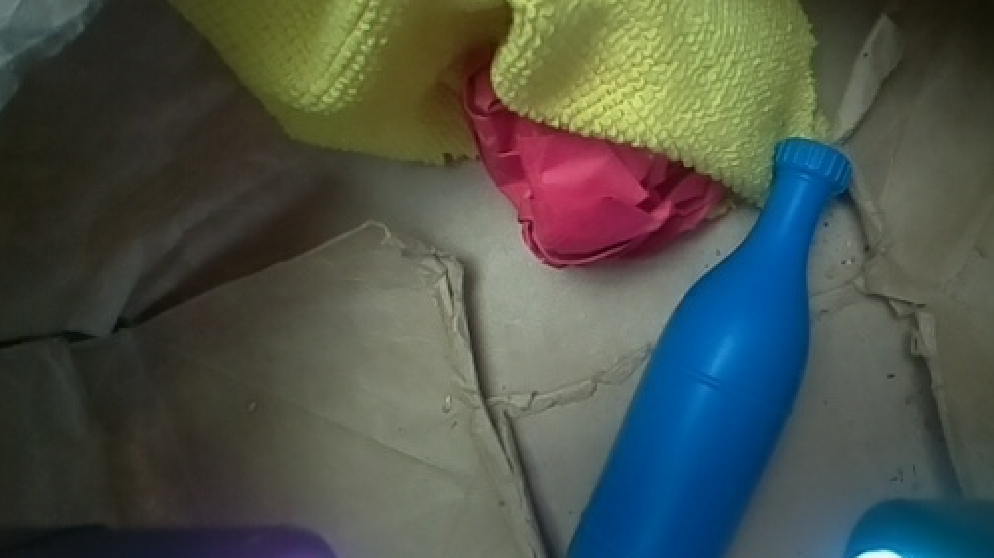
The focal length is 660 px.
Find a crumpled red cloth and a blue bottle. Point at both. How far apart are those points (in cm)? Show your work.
Crumpled red cloth: pixel (584, 177), depth ≈ 13.2 cm
Blue bottle: pixel (705, 410), depth ≈ 14.6 cm
Offset across the image ≈ 5.6 cm
Depth offset = 14.6 - 13.2 = 1.4 cm
Distance = √(offset across the image² + depth offset²) = √(5.6² + 1.4²) = 5.8 cm
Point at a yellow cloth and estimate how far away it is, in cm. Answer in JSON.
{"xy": [564, 10], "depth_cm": 9.8}
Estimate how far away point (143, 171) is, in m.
0.150
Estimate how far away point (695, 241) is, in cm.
17.5
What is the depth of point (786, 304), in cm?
14.8
